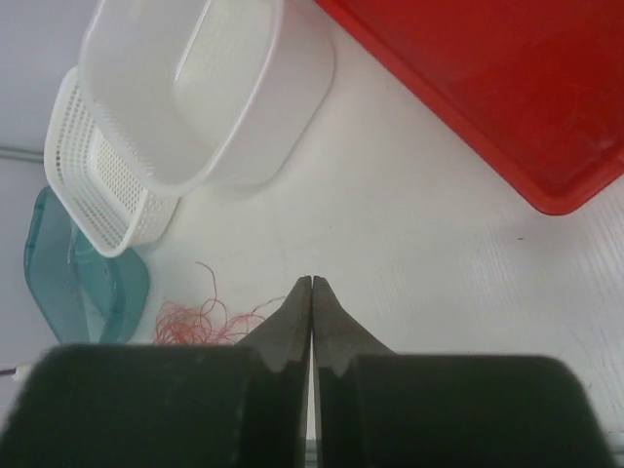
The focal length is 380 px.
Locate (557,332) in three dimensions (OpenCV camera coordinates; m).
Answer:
(0.229, 0.093, 0.353)

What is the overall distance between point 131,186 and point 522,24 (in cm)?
67.7

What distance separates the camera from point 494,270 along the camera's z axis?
1.252ft

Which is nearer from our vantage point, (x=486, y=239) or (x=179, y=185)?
(x=486, y=239)

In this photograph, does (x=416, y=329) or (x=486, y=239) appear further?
(x=416, y=329)

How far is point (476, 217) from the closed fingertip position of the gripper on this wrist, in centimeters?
29.8

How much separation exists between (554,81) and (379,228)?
0.731ft

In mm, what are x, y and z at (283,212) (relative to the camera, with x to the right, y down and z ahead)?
(-43, -32, 530)

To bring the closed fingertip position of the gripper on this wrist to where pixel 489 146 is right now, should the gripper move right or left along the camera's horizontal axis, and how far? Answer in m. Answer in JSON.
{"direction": "right", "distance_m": 0.144}

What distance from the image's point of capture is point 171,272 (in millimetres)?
669

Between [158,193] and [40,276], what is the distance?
607 mm

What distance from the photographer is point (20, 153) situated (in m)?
0.903

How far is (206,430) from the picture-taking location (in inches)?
1.15

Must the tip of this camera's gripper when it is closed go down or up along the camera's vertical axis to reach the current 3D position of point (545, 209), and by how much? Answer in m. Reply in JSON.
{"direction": "up", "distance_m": 0.037}

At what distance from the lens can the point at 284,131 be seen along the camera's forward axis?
1.508 feet

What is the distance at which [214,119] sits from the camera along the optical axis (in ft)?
1.962

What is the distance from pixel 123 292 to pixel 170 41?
419 mm

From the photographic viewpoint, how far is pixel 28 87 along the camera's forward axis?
72.3cm

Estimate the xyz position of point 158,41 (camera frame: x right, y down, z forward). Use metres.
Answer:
(-0.247, -0.306, 0.595)

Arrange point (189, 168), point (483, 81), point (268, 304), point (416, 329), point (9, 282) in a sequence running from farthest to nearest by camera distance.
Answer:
point (9, 282), point (268, 304), point (189, 168), point (416, 329), point (483, 81)

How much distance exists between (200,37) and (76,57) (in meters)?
0.256

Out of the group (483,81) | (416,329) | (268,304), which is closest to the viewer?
(483,81)

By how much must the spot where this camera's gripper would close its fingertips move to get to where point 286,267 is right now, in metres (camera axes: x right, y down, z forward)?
(-0.038, 0.028, 0.379)

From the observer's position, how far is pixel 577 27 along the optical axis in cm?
34.4

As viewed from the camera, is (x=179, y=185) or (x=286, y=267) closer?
(x=179, y=185)

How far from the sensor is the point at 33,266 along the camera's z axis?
84.0cm

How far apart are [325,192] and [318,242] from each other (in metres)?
0.065
